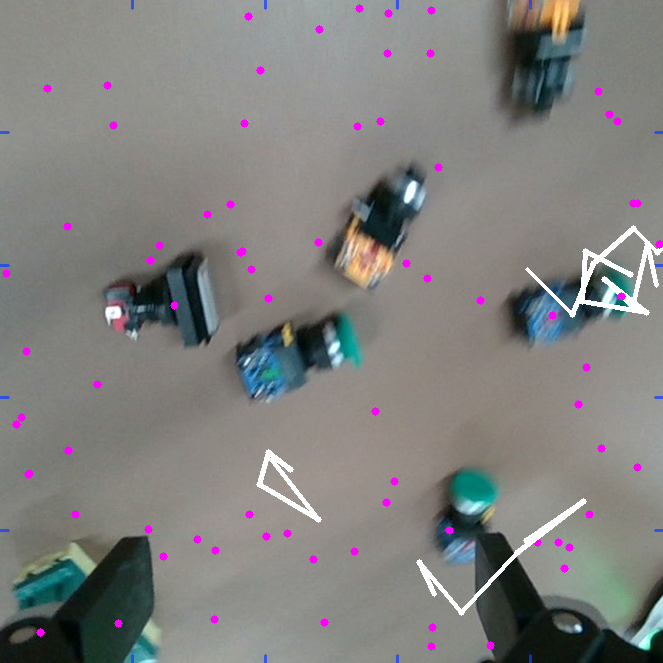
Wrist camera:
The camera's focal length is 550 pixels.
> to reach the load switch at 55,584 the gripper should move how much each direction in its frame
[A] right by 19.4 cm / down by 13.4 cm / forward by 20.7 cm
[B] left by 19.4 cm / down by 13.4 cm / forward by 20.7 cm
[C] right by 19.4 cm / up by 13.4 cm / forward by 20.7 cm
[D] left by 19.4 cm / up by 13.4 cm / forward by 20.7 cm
[B] left by 19.4 cm / down by 13.4 cm / forward by 20.7 cm
